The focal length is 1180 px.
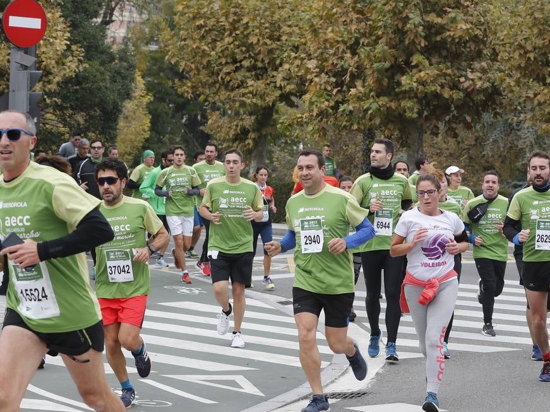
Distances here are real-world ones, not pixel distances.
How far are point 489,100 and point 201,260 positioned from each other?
13178 mm

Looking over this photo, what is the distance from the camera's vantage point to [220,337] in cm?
1281

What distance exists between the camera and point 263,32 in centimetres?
3689

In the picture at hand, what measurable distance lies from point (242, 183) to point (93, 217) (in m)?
7.42

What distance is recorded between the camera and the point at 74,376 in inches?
216

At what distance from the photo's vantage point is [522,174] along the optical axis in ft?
140

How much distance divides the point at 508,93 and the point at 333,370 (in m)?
20.2

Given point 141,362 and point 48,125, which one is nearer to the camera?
point 141,362

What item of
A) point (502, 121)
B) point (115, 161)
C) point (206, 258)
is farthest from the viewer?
point (502, 121)

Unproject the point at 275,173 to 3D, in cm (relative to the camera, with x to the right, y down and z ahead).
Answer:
(3, -138, 5069)

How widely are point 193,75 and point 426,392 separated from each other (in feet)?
98.8

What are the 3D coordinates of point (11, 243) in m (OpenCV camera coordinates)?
(-1.17, 0.17, 5.24)

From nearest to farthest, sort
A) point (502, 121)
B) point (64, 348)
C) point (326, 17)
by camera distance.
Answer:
point (64, 348)
point (326, 17)
point (502, 121)

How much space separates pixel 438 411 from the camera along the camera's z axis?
876 cm

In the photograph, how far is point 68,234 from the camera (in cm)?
533

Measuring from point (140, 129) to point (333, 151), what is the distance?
25.2 meters

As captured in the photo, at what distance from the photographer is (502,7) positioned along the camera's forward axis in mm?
32055

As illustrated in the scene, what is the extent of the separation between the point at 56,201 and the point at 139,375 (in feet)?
15.0

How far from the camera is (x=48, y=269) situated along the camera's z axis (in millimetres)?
5376

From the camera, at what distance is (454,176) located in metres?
14.0

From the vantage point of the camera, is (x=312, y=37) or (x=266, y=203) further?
(x=312, y=37)

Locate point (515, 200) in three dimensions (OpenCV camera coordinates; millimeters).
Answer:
(2193, -52, 10696)
